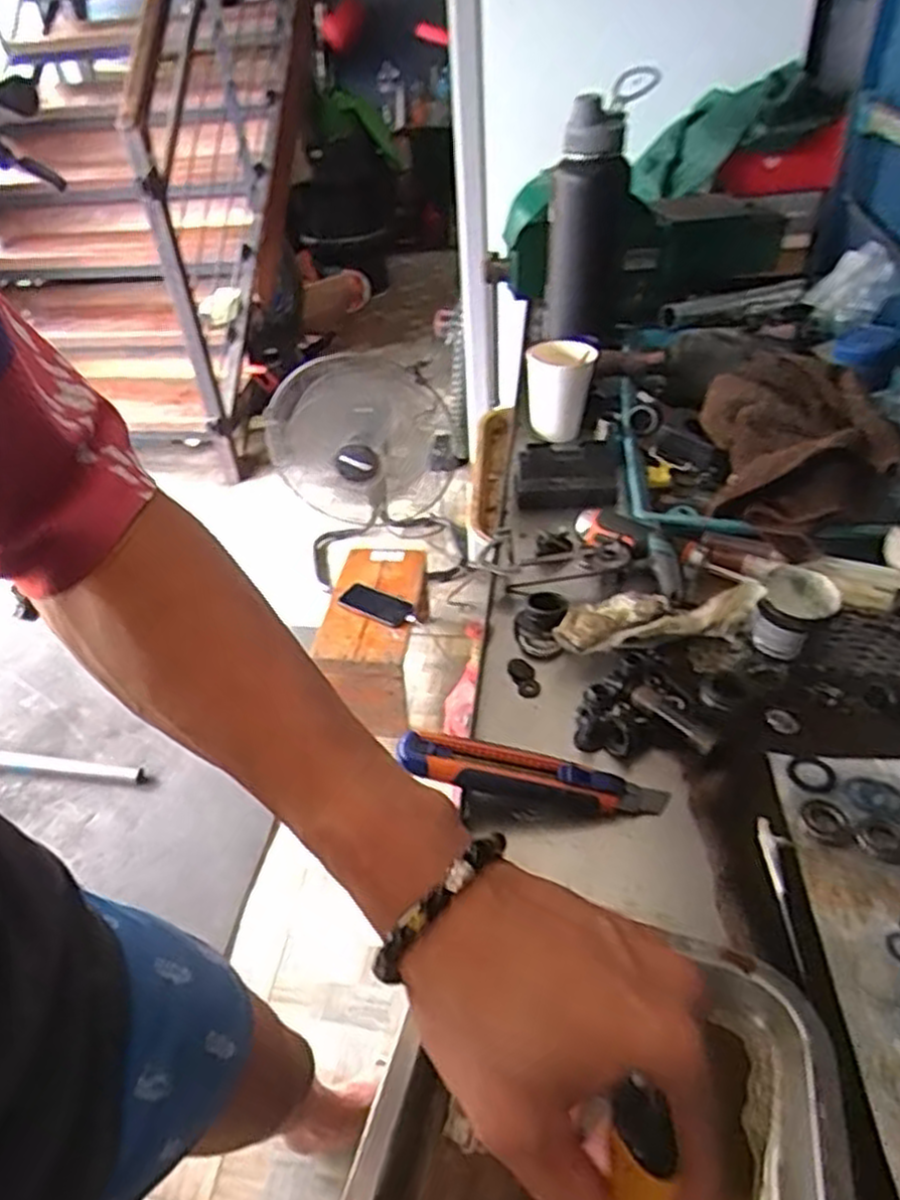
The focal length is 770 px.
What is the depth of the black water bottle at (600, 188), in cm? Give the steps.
Edges: (625, 71), (574, 340)
Physical size ~ 33.8 cm
Size in pixels = sqrt((625 - 574)**2 + (340 - 71)**2) = 274 px
Distance = focal length * physical size / size in pixels = 770 * 33.8 / 274 = 95.0 cm
